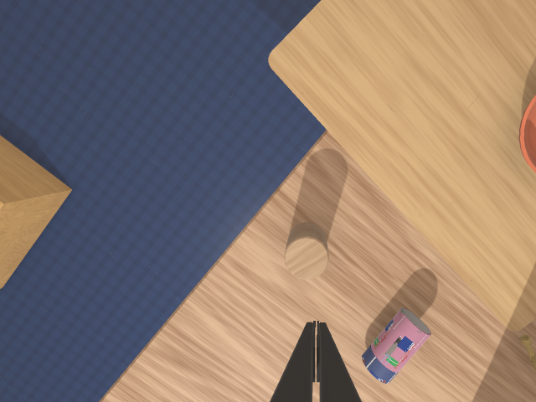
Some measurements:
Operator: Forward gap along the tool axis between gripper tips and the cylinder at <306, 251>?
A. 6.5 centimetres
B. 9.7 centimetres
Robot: B.
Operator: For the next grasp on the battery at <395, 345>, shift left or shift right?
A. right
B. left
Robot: A.
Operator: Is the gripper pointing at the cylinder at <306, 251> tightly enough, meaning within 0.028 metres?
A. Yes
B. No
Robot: A.
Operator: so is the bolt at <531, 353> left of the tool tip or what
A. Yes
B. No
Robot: B.
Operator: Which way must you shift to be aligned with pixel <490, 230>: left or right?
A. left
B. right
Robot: B.
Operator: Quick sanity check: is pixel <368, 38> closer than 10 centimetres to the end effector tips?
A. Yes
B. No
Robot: B.
